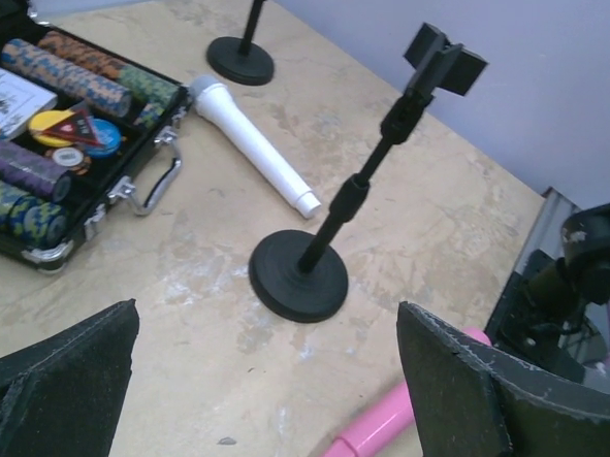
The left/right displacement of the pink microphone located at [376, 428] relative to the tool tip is 3 inches to the right.
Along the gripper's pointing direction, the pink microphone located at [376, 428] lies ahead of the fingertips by 2 inches.
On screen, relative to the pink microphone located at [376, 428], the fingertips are higher.
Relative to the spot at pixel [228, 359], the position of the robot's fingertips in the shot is higher.
